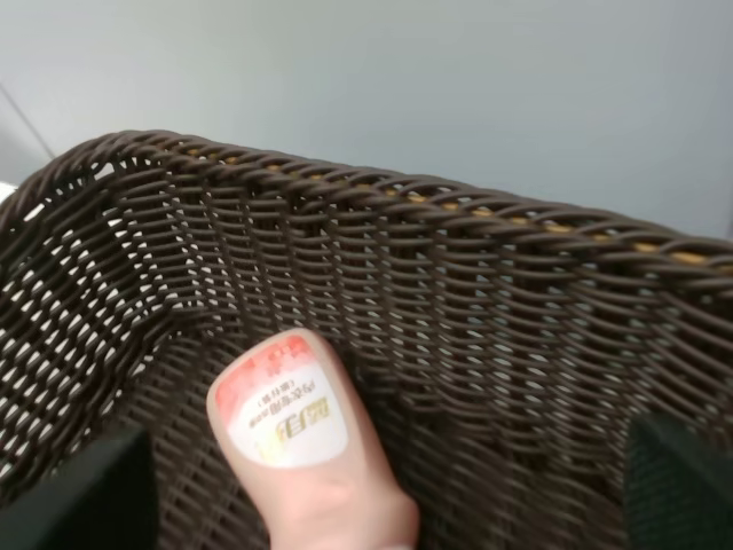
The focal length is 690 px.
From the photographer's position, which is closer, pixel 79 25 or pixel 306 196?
pixel 306 196

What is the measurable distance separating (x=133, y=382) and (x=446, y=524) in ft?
0.56

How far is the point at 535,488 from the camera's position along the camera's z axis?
0.891 ft

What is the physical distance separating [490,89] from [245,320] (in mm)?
157

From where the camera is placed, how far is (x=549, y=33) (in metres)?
0.27

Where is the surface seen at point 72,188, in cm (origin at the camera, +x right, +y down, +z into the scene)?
(-12.5, -3.9, 30.0)

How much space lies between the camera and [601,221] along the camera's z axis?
204 millimetres

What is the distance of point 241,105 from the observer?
1.182ft

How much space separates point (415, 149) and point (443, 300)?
11.0cm

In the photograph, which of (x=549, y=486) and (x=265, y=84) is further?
(x=265, y=84)

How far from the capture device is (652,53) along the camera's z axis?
10.10 inches

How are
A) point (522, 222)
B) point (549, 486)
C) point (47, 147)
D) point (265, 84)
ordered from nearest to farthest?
point (522, 222), point (549, 486), point (265, 84), point (47, 147)

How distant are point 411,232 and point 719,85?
0.421 feet

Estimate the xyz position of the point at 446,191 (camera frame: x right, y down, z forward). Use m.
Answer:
(0.027, -0.029, 0.227)

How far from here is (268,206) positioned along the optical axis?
0.877 feet

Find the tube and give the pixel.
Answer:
[300, 440]

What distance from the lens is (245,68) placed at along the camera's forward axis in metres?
0.34

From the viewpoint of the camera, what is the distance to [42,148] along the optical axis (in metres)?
0.46
